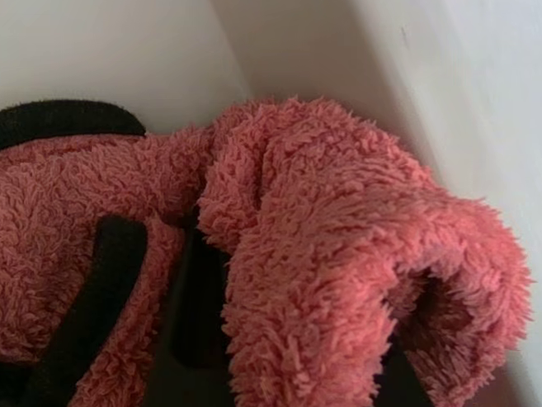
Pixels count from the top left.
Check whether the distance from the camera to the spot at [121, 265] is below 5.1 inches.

yes

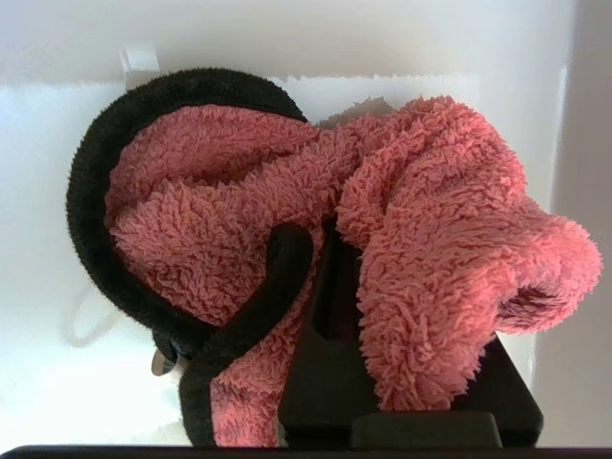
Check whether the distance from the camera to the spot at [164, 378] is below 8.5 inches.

yes

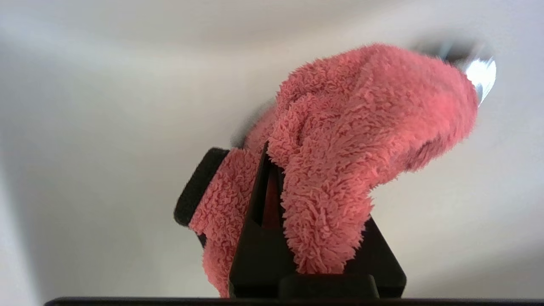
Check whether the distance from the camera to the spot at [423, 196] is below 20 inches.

yes

